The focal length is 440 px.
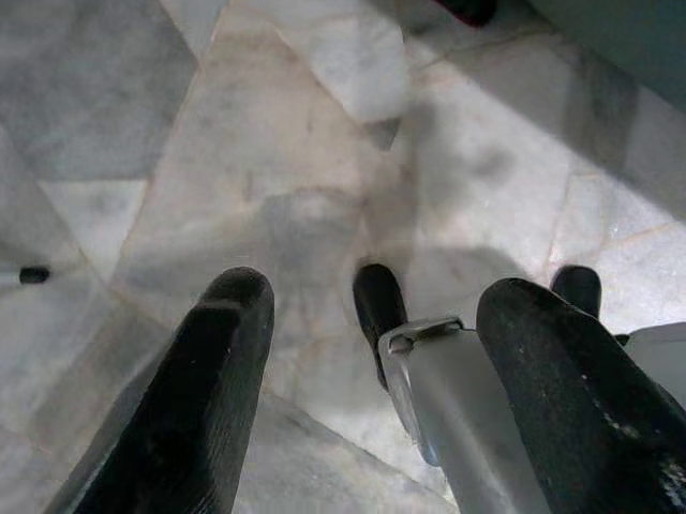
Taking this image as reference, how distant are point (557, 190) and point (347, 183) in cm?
31.6

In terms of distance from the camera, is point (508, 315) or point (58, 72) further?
point (58, 72)

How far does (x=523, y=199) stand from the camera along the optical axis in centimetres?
65.3

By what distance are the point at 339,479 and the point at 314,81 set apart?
606 mm

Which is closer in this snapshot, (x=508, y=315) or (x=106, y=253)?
(x=508, y=315)

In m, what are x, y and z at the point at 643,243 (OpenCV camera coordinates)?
(0.445, -0.014, 0.652)

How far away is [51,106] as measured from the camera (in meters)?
0.662

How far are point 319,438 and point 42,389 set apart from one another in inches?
17.28

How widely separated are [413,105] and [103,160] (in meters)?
0.479

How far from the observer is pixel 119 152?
26.04 inches

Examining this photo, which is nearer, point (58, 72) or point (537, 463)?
point (537, 463)

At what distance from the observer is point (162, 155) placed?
66.1 cm

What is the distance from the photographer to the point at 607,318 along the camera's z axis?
2.152ft

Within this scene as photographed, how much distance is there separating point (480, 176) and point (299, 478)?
0.536 meters

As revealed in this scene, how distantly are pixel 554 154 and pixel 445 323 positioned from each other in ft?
1.425

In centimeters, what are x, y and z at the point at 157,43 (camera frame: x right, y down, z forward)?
(-28.9, -31.9, 65.8)

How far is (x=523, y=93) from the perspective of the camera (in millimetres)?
652

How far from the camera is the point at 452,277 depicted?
2.157 feet

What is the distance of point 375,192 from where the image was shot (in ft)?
2.159

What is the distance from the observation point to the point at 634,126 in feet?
2.135

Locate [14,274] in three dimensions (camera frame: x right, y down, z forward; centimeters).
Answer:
(-48.2, 3.1, 62.6)
